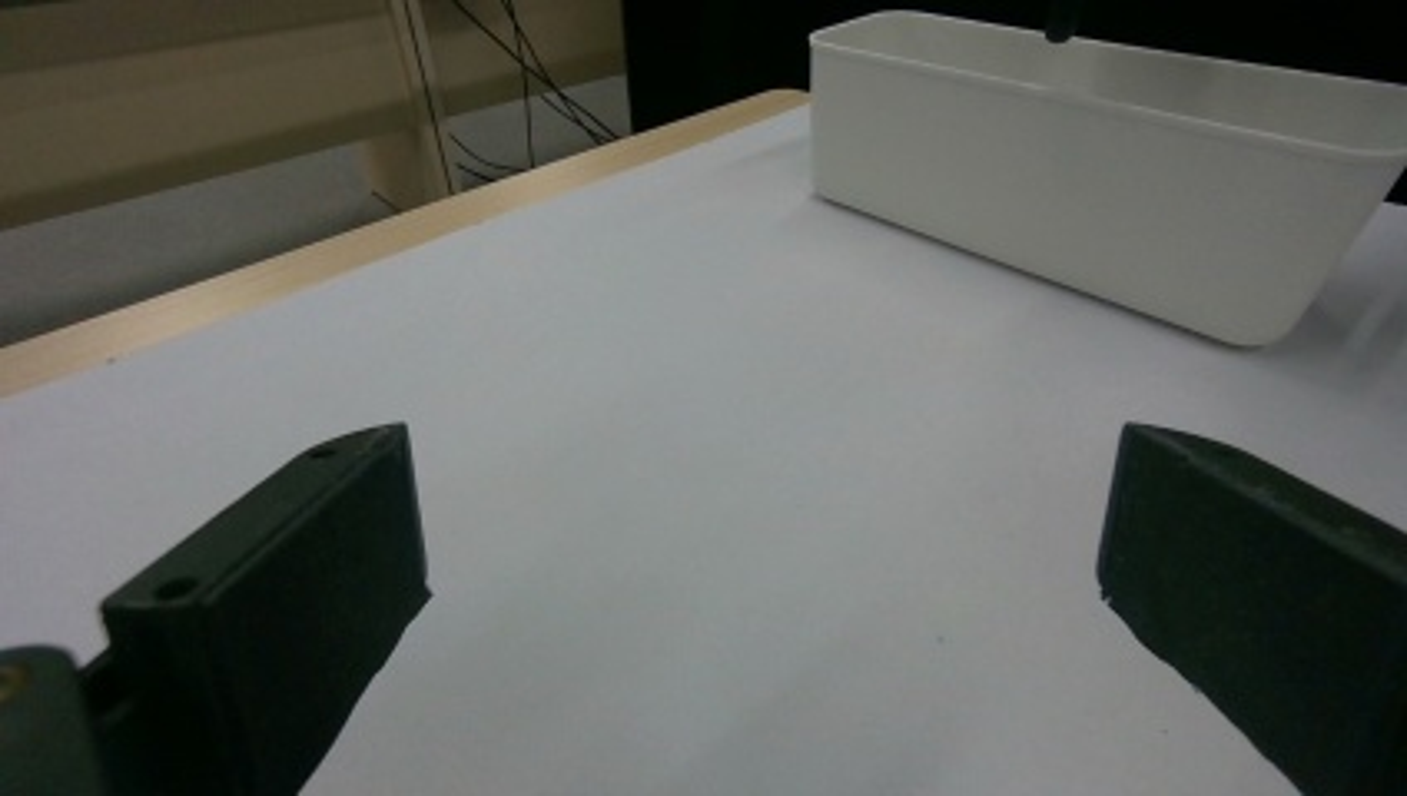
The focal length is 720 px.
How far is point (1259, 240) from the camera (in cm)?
29.8
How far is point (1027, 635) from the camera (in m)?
0.222
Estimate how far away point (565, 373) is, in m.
0.329
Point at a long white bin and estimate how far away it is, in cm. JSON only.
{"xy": [1166, 177], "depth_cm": 31.1}
